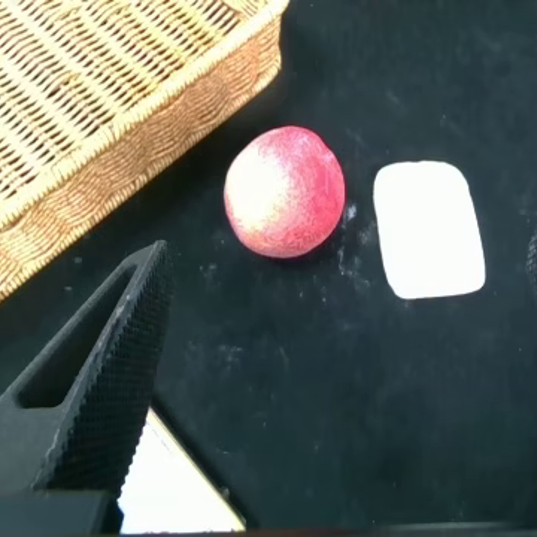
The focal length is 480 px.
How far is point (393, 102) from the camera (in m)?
0.338
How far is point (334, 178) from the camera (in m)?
0.261
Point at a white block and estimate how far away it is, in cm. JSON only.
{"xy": [428, 228], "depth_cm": 30.5}
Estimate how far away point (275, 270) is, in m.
0.299
